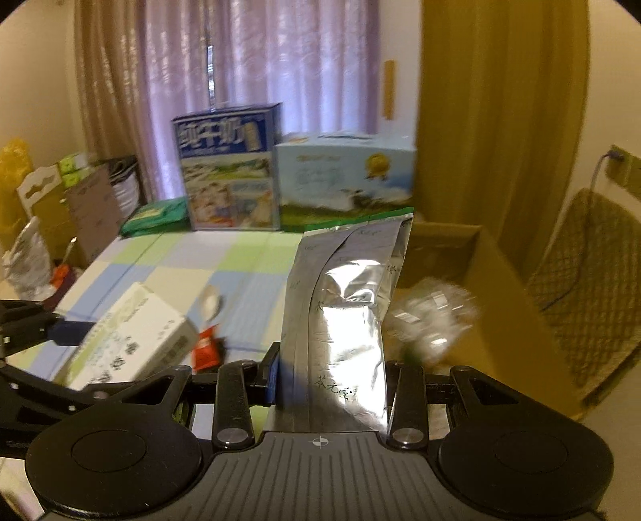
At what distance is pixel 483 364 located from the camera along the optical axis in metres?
0.38

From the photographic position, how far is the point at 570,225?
0.57 meters

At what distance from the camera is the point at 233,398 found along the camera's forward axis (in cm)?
7.3

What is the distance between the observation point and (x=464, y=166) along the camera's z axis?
651 millimetres

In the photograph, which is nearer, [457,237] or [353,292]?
[353,292]

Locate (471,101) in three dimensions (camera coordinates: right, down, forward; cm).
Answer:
(35.7, -41.2, 54.8)

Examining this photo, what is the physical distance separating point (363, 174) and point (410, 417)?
553mm

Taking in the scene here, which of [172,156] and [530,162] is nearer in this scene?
[530,162]

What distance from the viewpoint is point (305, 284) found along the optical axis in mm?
129

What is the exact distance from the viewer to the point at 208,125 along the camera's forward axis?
1.709ft

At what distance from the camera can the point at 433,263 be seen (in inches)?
18.51

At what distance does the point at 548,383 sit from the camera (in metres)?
0.23

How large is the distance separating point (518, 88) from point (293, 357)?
79.9 cm

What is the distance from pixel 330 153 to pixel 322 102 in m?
0.97

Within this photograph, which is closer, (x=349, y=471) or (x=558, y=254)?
(x=349, y=471)

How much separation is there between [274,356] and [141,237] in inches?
28.58

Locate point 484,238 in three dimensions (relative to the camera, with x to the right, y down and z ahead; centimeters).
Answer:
(25.5, -6.0, 41.0)

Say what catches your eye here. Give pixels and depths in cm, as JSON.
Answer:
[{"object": "medicine box", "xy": [132, 333], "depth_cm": 16.8}, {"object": "cardboard box", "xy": [481, 289], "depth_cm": 42.7}, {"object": "single foil bag", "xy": [345, 321], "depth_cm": 10.8}, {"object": "cloth", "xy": [192, 257], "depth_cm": 60.1}]
